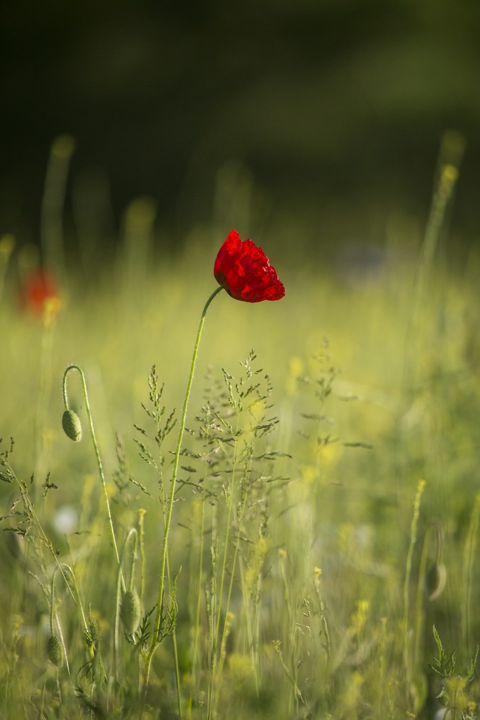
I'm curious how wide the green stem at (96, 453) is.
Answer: About 0.2 cm
